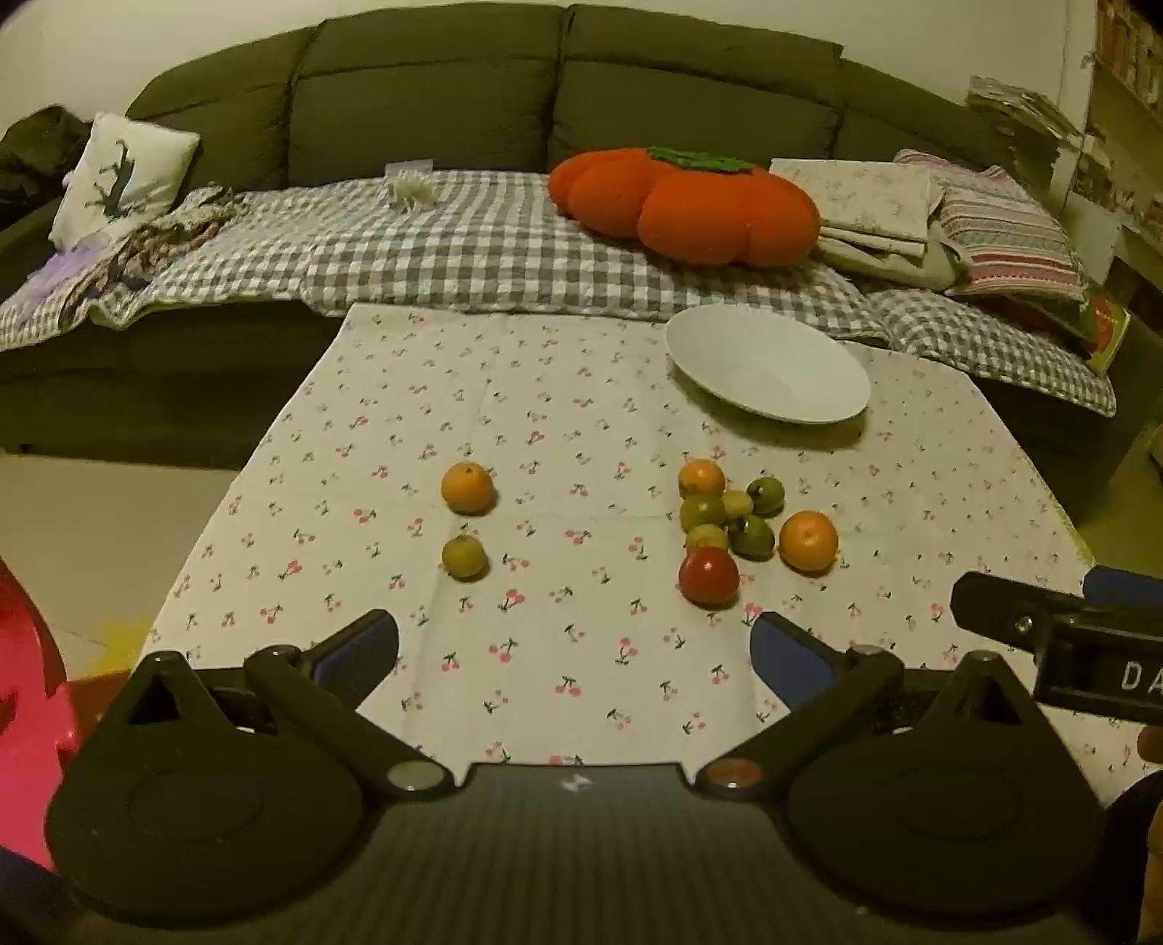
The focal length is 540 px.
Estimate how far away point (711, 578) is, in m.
0.311
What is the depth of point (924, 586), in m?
0.340
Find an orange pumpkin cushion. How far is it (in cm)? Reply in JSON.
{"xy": [696, 208], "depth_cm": 53.4}
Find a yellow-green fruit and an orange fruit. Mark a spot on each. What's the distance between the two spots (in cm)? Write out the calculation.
Yellow-green fruit: at (462, 556), depth: about 32.3 cm
Orange fruit: at (466, 487), depth: about 35.8 cm
Gap in the image plane: about 4.2 cm
Depth gap = 35.8 - 32.3 = 3.5 cm
Straight-line distance = sqrt(gap in the image plane^2 + depth gap^2) = sqrt(4.2^2 + 3.5^2) = 5.5 cm
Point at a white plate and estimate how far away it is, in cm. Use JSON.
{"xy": [757, 359], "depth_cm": 54.0}
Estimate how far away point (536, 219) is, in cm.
64.6
